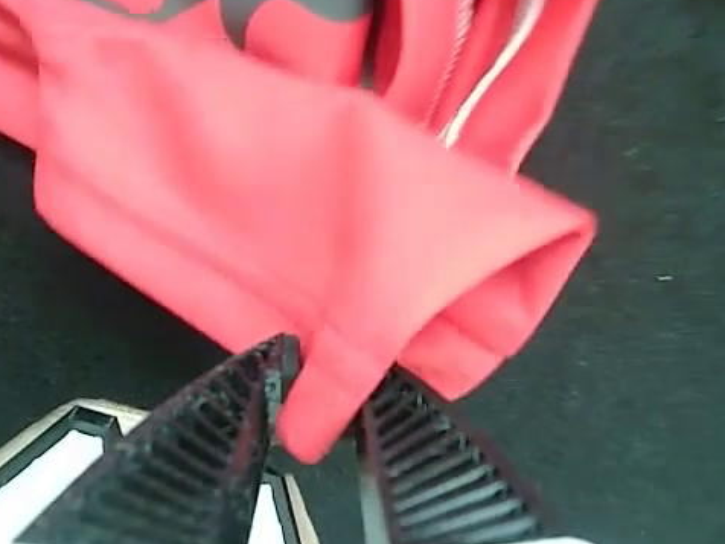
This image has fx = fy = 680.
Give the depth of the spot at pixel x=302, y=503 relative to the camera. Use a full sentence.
The image puts the spot at pixel x=302, y=503 at a depth of 0.228 meters.
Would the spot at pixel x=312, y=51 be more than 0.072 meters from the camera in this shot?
Yes.
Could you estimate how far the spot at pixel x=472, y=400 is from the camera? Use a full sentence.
The spot at pixel x=472, y=400 sits 0.219 meters from the camera.
